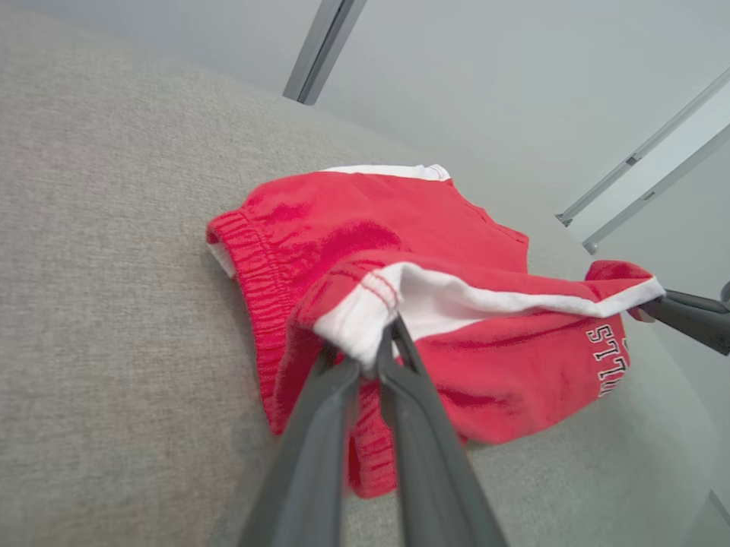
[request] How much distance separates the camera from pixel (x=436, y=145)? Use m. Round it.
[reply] 0.88 meters.
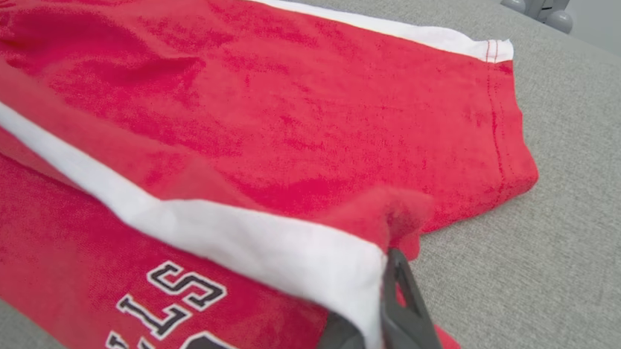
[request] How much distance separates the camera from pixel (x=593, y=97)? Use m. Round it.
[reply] 0.23 meters.
